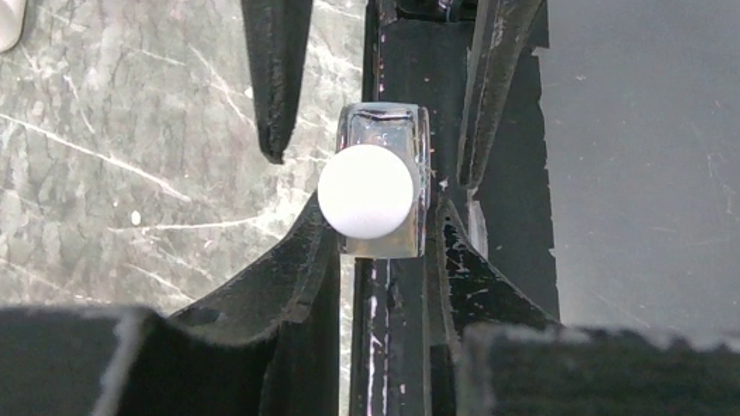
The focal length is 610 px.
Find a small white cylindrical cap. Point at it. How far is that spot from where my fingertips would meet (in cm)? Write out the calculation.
Where the fingertips would meet: at (392, 207), depth ≈ 14.9 cm
Small white cylindrical cap: at (367, 187), depth ≈ 9.6 cm
Forward = object depth − fingertip depth = 9.6 − 14.9 = -5.3 cm
Right of the fingertips ≈ -0.2 cm
Down from the fingertips ≈ -0.9 cm
Distance = √(forward² + right² + down²) = √((-5.3)² + (-0.2)² + (-0.9)²) = 5.4 cm
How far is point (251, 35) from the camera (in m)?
0.129
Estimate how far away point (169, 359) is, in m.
0.040
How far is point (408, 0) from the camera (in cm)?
43.6
